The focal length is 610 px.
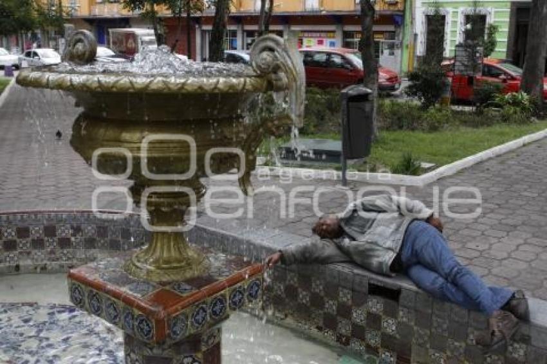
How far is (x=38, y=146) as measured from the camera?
1060 cm

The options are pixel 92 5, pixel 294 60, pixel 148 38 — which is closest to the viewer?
pixel 294 60

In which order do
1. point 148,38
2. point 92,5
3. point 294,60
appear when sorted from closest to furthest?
point 294,60
point 148,38
point 92,5

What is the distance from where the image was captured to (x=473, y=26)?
19531 millimetres

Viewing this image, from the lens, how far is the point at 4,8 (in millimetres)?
17844

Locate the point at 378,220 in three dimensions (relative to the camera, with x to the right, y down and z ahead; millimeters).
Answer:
(638, 234, 3711)

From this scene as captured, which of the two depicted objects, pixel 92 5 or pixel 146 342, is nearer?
pixel 146 342

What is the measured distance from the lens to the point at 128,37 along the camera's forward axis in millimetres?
31578

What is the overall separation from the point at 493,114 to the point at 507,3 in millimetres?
14876

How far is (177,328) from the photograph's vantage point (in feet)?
8.19

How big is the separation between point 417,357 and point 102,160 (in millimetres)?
2148

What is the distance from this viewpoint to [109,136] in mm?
2434

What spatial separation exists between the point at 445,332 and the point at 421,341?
0.57 ft

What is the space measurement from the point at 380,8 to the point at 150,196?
91.3 ft

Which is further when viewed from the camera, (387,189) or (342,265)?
(387,189)

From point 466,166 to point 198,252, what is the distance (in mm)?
6555

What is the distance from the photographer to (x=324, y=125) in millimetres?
12219

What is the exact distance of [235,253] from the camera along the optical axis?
438 centimetres

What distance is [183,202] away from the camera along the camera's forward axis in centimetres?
266

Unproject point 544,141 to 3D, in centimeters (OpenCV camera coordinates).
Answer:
(498, -74, 1117)

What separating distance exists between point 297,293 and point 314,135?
24.8ft

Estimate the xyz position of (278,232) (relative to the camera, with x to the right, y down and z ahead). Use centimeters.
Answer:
(4, 37, 450)

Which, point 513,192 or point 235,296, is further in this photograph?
point 513,192
